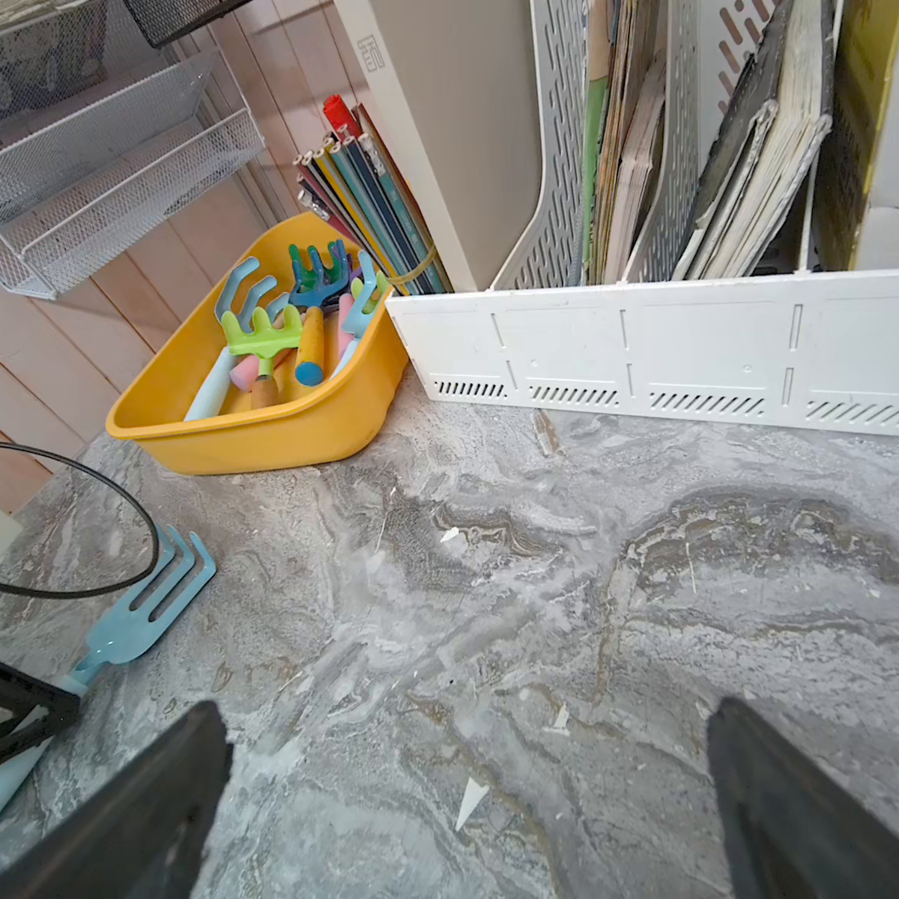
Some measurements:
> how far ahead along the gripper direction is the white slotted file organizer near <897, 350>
~16.5 cm
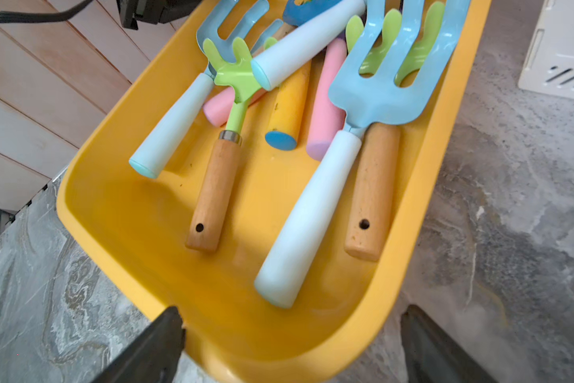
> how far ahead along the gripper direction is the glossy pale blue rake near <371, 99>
~9.5 cm
